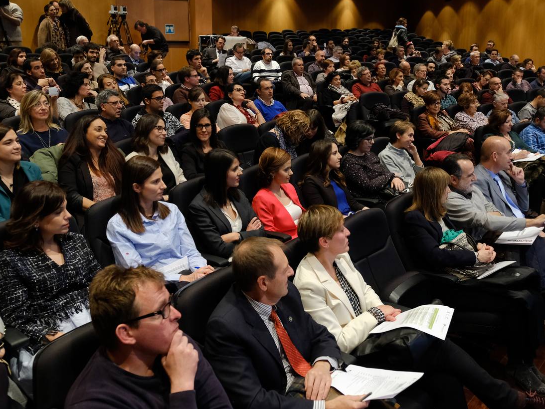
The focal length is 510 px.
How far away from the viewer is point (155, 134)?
3.41 m

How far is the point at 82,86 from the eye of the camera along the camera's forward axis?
4550mm

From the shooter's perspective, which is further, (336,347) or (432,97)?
(432,97)

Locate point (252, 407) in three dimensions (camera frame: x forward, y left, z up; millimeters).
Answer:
(1515, 60, -604)

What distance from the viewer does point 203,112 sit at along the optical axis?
3689mm

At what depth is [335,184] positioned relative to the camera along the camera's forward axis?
3.57 metres

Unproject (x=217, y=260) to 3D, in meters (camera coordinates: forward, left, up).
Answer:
(2.59, 0.28, -0.28)

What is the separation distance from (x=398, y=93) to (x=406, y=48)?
5927 mm

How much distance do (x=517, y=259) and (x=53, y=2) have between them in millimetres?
8385

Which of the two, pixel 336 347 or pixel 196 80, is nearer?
pixel 336 347

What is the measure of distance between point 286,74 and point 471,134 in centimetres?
245

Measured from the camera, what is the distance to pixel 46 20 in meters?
8.40

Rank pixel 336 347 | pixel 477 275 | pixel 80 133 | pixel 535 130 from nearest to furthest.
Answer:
pixel 336 347 < pixel 477 275 < pixel 80 133 < pixel 535 130

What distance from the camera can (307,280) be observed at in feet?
6.66

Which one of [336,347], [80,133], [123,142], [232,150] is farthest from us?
[232,150]

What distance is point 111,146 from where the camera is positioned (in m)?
3.15

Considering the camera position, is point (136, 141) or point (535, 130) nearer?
point (136, 141)

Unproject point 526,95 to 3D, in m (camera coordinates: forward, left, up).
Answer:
(7.49, -3.77, 1.61)

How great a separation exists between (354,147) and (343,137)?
143 centimetres

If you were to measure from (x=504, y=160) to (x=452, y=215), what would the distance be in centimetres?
66

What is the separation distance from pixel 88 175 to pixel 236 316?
176cm

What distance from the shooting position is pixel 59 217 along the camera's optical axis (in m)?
2.01

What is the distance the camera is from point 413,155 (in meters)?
4.48
